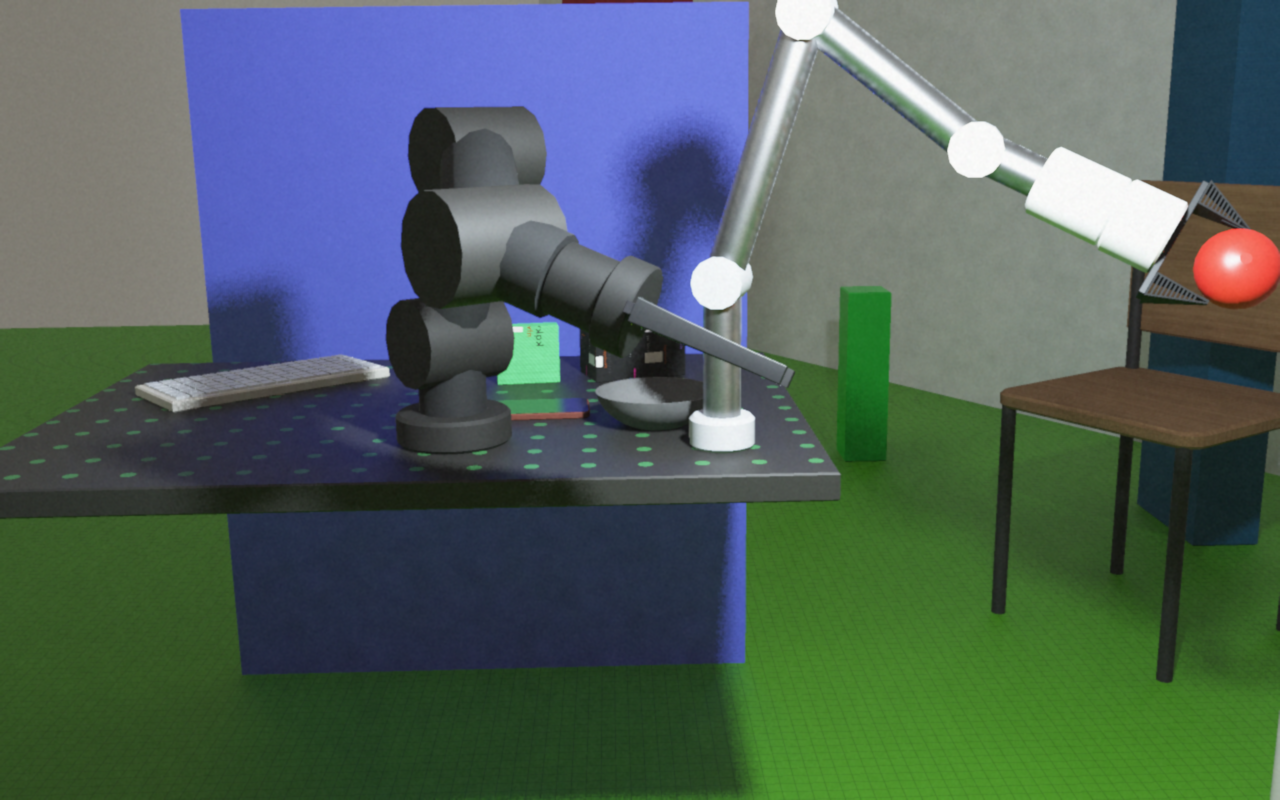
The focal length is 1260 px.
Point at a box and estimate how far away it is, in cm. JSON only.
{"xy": [533, 355], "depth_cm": 167.8}
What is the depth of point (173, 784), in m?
1.946
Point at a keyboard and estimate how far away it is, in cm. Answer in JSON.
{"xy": [258, 382], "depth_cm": 164.5}
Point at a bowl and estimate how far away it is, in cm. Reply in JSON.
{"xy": [652, 394], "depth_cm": 151.5}
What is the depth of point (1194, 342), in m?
2.885
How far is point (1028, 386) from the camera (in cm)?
249.5
